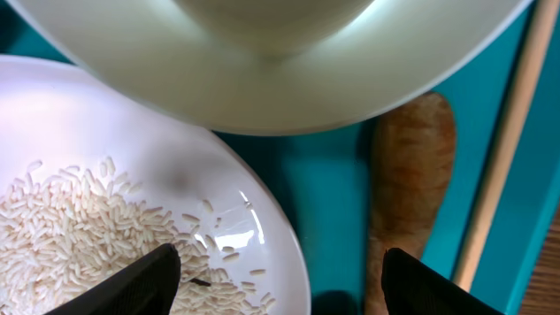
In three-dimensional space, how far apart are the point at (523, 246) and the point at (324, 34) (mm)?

About 117 mm apart.

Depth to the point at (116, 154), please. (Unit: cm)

Its depth is about 11.0 cm.

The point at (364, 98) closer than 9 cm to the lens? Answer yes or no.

Yes

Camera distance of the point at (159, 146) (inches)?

Roughly 4.3 in from the viewpoint.

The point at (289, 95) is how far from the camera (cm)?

Looks like 7.6 cm.

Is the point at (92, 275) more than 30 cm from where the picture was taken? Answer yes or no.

No

